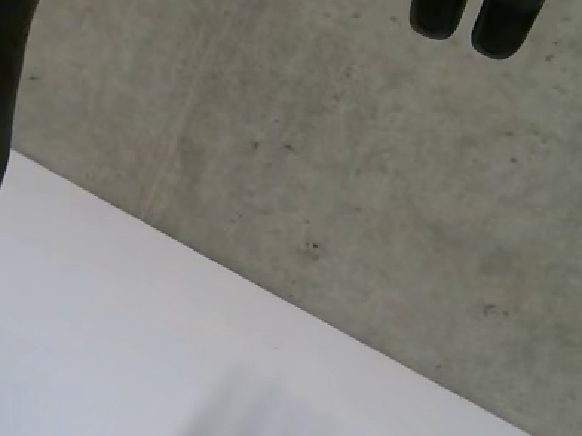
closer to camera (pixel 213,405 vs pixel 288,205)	pixel 213,405
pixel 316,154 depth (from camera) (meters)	0.661
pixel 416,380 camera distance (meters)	0.672
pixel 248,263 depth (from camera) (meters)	0.711
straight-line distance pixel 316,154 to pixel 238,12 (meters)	0.184
